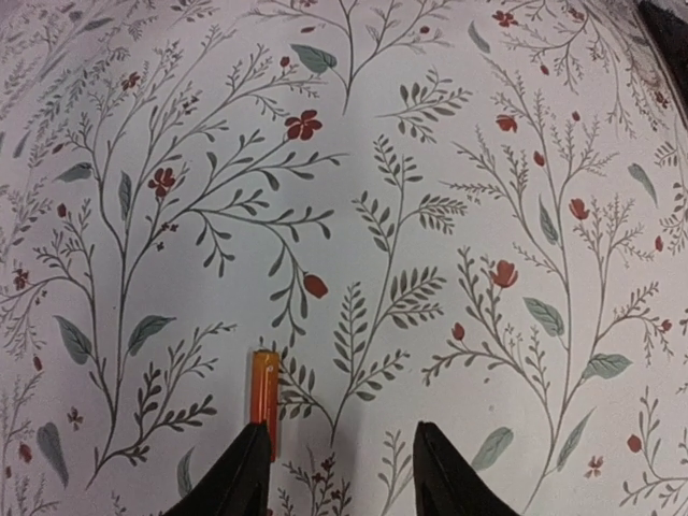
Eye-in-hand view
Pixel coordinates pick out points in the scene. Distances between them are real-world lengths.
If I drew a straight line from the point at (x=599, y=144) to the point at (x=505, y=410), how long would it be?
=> Approximately 15.1 cm.
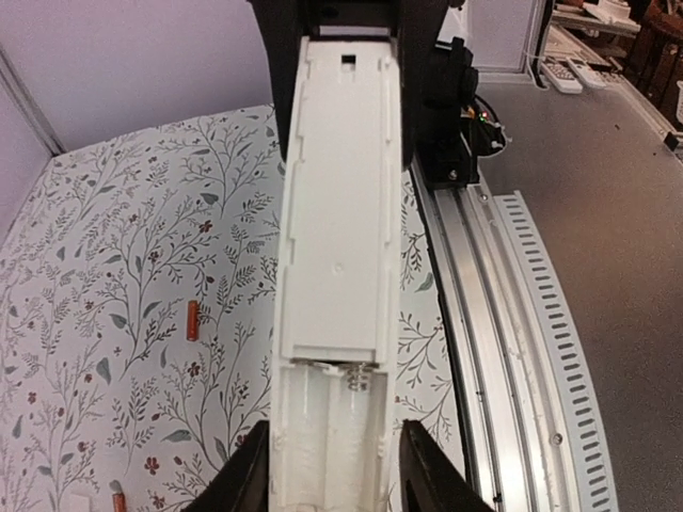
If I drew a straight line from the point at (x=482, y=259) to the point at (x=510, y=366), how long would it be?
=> Approximately 11.7 cm.
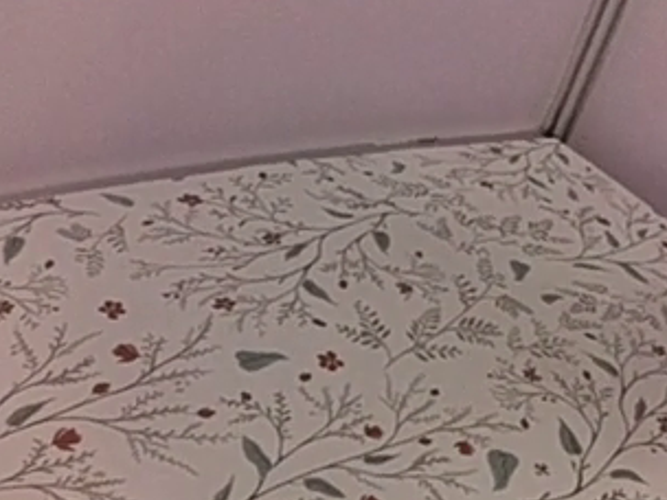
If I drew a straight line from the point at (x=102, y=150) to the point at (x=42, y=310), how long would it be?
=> Approximately 18.1 cm.
